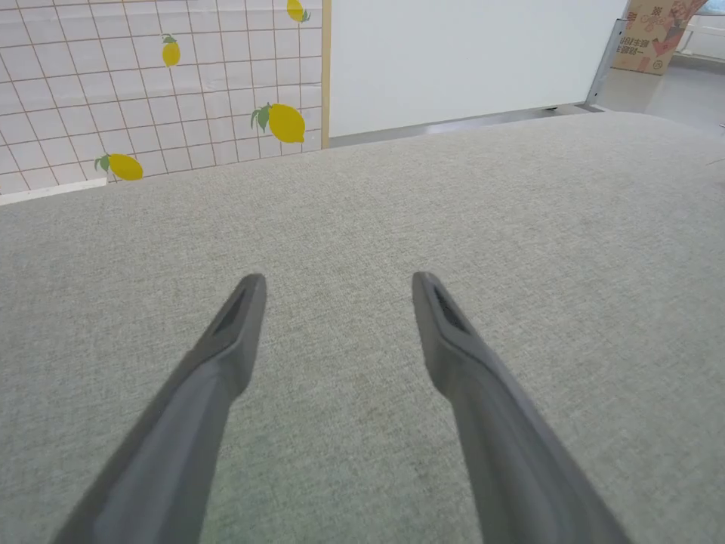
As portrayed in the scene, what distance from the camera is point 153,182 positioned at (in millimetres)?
267

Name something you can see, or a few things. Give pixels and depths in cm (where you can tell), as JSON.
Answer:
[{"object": "cardboard box", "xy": [661, 29]}, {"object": "white panel", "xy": [461, 54], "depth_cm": 110.8}]

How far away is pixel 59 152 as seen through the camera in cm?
61.5

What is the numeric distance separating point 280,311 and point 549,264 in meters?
0.147

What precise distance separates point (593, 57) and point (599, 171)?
4.704ft

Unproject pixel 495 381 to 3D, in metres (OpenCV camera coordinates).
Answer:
(0.026, 0.022, 0.078)

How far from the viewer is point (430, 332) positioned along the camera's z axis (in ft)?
0.315

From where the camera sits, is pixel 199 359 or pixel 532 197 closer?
pixel 199 359

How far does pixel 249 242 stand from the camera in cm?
20.1

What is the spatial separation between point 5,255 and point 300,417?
0.193 m

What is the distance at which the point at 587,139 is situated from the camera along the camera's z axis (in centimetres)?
38.8

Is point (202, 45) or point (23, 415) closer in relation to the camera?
point (23, 415)

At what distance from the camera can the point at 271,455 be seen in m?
0.119

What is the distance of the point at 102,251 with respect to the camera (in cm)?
18.7

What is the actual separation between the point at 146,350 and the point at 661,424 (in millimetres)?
201

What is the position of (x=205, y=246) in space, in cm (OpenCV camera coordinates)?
(-8.7, -1.4, 19.6)

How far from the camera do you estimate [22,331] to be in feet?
0.464

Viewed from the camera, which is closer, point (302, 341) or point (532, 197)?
point (302, 341)
